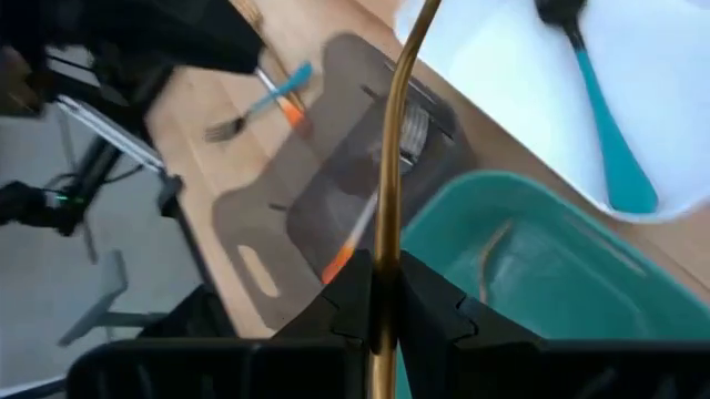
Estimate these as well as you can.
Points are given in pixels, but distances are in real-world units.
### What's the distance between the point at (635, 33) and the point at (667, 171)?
Roughly 0.094 metres in a straight line.

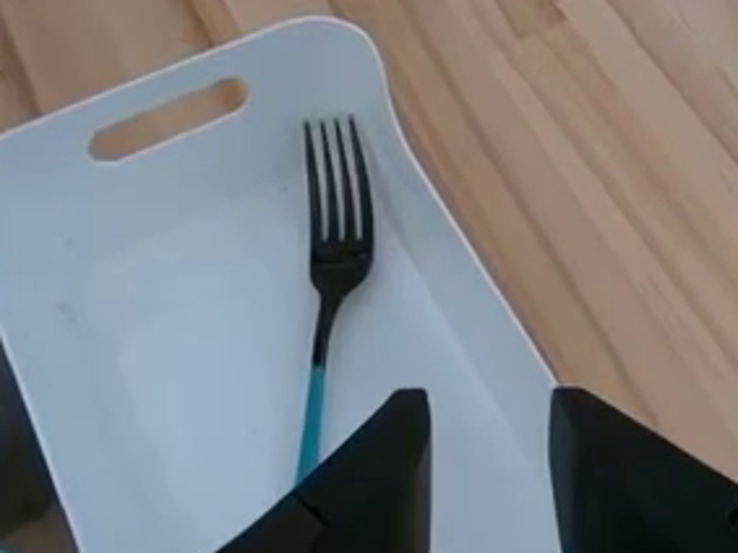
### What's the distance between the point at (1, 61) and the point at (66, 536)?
Roughly 0.215 metres in a straight line.

